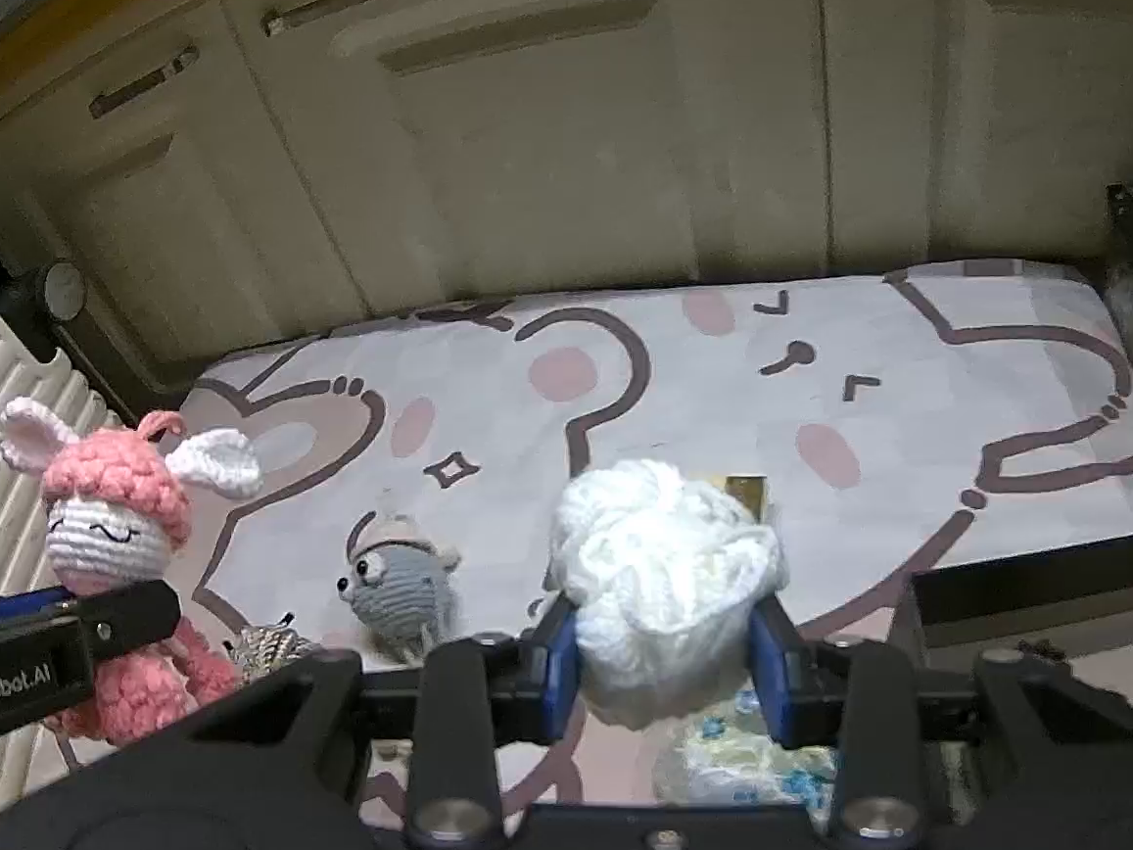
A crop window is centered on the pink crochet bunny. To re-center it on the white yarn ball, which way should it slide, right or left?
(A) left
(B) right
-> B
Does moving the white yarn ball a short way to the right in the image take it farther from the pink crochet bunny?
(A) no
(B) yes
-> B
